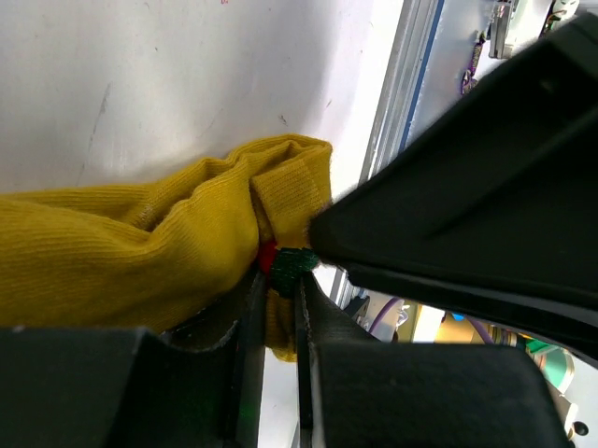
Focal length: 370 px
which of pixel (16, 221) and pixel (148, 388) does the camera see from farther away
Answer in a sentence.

That's pixel (16, 221).

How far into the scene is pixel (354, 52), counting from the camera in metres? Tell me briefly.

Maybe 0.175 m.

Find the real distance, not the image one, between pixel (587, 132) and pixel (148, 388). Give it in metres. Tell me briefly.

roughly 0.095 m

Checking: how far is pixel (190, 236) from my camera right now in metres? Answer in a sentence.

I'd estimate 0.089 m.

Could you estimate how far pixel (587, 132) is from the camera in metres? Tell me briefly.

Depth: 0.077 m.

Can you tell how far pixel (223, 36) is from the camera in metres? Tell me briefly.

Estimated at 0.097 m.

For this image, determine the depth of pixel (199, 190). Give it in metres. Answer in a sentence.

I'd say 0.094 m.

